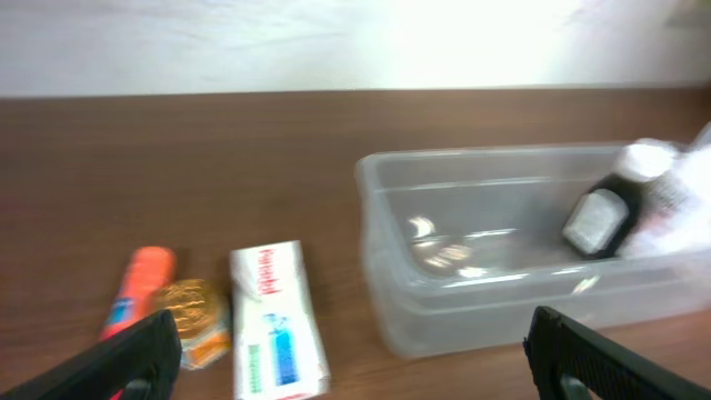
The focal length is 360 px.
Operator: If the gripper moves 54 cm in the direction it points, is it still short of the container at (480, 199), or not?
Robot: no
Operator: In which direction and by how much should the end effector translate sideways to align with the container at (480, 199)?
Robot: right 11.5 cm
Operator: Sideways adjustment for the gold-lidded jar at (196, 305)?
Robot: left 10.2 cm
Operator: Looking at this photo, what's the depth of the gold-lidded jar at (196, 305)?
Robot: 22.8 cm
